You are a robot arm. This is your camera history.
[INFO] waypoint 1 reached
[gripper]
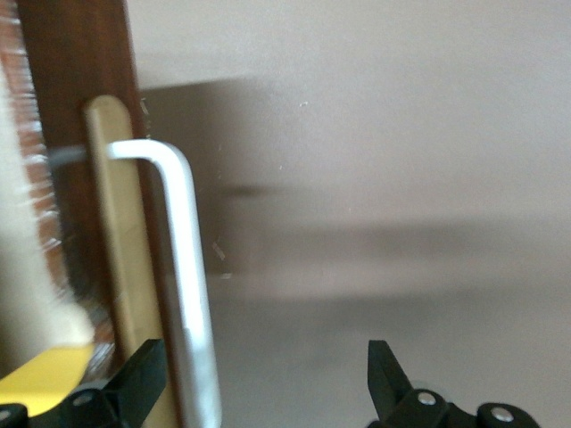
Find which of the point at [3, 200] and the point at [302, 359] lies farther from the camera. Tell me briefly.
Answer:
the point at [302, 359]
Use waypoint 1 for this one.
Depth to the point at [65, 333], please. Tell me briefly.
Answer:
The camera is 16.2 cm from the point at [65, 333].
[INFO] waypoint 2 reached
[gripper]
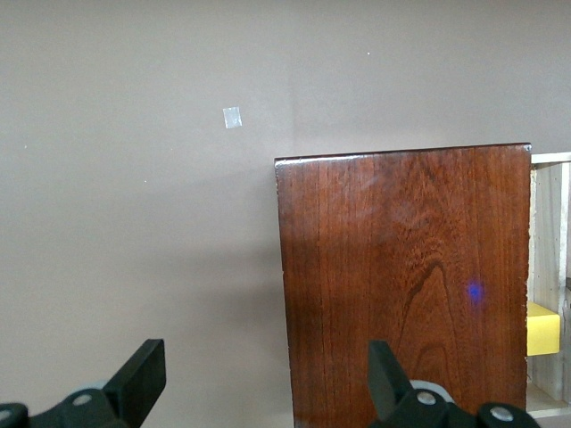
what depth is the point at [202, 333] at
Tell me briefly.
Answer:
56.9 cm, roughly.
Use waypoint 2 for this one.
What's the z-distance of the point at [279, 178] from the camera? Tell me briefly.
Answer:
Approximately 33.5 cm.
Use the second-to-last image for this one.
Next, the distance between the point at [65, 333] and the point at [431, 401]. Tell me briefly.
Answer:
16.0 cm
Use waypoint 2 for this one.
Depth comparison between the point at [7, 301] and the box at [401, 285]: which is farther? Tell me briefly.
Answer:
The point at [7, 301] is further.
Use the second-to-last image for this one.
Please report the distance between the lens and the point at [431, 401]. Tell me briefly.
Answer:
Looks like 10.0 cm.
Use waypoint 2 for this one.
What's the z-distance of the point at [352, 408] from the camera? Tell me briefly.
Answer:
It's about 36.7 cm away.
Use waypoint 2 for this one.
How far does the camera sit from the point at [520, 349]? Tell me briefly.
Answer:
It's 36.7 cm away.
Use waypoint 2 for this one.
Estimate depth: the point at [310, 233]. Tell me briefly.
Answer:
Its depth is about 34.2 cm.
